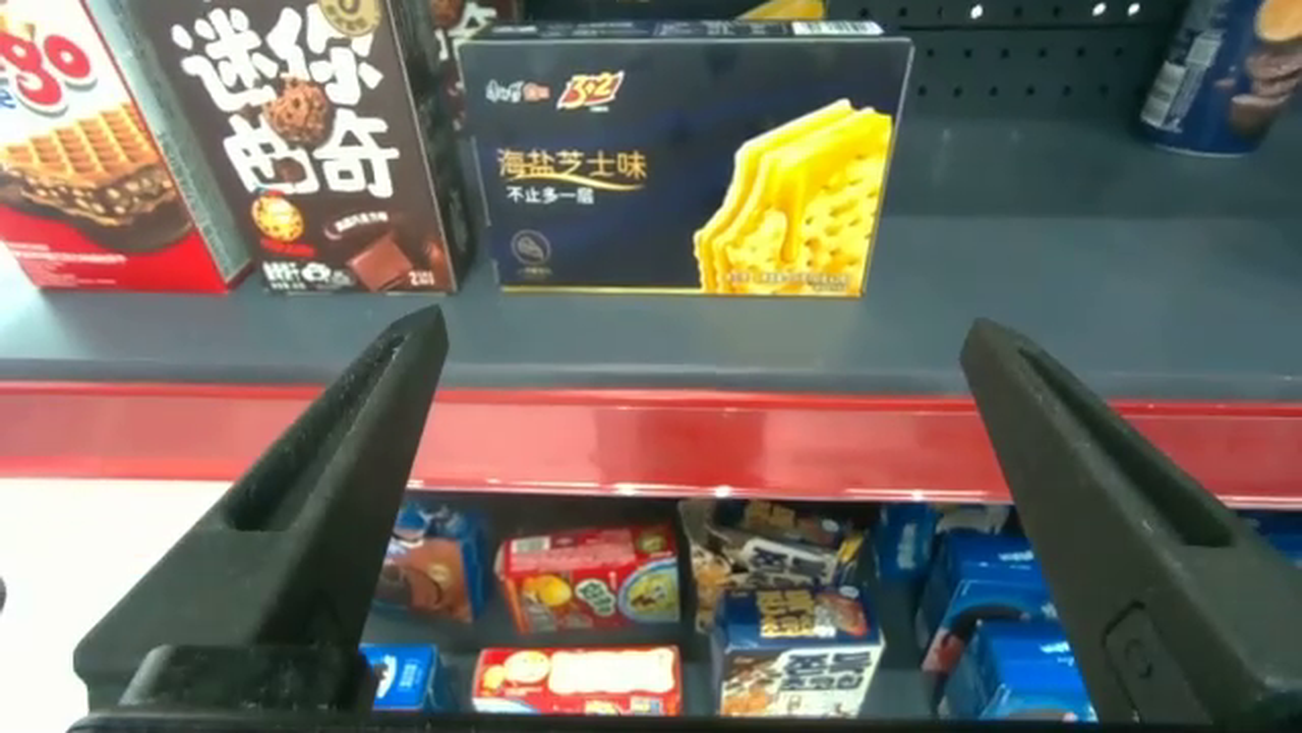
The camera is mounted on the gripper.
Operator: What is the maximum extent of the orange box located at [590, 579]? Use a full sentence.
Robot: From one end to the other, the orange box located at [590, 579] is roughly 147 mm.
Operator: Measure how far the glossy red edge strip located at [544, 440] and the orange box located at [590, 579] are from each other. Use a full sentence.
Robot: The distance from the glossy red edge strip located at [544, 440] to the orange box located at [590, 579] is 352 mm.
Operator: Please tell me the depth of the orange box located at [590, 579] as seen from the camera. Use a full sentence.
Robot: Looking through the camera, the orange box located at [590, 579] is about 569 mm away.
